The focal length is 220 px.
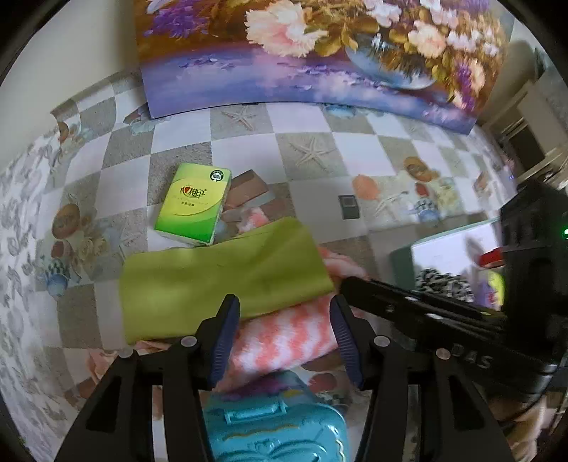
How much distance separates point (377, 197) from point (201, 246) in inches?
6.93

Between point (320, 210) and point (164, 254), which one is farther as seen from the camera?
point (320, 210)

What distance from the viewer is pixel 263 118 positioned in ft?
0.699

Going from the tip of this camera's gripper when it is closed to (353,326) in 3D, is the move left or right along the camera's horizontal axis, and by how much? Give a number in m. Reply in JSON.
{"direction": "right", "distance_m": 0.031}

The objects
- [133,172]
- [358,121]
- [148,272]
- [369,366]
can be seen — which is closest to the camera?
[369,366]

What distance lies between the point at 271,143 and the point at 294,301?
0.519 ft

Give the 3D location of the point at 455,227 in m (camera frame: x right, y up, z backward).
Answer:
(0.232, 0.023, -0.225)

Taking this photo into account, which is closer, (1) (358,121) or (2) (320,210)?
(2) (320,210)

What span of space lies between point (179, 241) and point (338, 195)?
15.0 centimetres

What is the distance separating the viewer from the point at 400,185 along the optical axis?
0.725 feet

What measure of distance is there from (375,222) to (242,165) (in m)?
0.140

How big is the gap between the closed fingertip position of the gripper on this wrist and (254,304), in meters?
0.017

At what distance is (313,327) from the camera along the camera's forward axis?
118 mm

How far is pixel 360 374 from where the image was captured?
6.5cm

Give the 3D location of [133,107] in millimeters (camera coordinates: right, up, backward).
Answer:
(-195, 178, -192)

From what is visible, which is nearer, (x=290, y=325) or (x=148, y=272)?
(x=290, y=325)

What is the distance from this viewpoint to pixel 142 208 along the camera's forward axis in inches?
6.62

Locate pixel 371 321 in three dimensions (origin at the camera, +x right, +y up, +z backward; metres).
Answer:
(0.080, -0.069, -0.176)

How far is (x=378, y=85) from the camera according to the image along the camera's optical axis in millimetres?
214

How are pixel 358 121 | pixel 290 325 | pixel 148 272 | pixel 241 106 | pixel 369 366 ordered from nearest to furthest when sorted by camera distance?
pixel 369 366 < pixel 290 325 < pixel 148 272 < pixel 241 106 < pixel 358 121

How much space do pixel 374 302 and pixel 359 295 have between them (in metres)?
0.012

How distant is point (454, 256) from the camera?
210 millimetres

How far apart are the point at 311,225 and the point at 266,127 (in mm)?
119

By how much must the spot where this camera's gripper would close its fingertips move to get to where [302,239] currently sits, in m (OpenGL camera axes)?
(0.013, 0.038, -0.014)

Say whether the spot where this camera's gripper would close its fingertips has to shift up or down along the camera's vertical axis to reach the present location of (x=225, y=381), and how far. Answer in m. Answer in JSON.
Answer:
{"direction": "down", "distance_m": 0.046}

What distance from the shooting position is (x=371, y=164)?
22.0 cm

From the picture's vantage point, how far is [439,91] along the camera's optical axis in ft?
0.714
